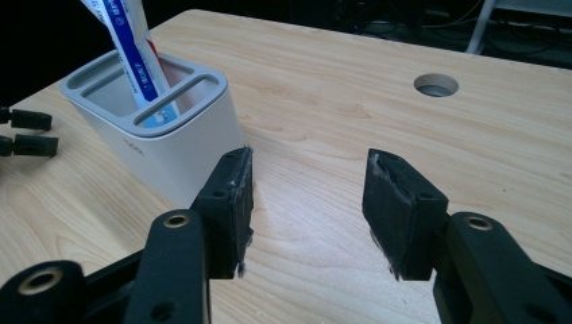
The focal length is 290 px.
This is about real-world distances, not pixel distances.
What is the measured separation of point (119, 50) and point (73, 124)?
0.852 feet

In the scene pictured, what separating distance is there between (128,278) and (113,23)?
19.8 centimetres

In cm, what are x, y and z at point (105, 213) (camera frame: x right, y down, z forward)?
(-17.8, 5.2, 28.9)

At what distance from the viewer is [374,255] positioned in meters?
0.225

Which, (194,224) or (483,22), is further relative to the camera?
(483,22)

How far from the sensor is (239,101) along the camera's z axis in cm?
38.1

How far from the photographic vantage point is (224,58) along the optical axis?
463 mm

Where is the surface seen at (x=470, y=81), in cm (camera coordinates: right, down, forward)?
(21.9, -9.5, 34.6)

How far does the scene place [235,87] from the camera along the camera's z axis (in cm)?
40.5

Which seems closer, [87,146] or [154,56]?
[154,56]

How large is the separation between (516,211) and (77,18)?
2.617 ft

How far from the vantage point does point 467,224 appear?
0.220 feet

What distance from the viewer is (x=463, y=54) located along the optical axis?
1.266 ft

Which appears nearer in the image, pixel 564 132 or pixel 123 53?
pixel 123 53

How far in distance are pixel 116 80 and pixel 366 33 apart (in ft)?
5.832

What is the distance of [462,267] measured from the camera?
61 mm

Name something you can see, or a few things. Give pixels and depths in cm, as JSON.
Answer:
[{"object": "holder", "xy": [167, 145], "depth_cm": 18.3}]

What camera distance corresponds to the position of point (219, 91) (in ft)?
0.650
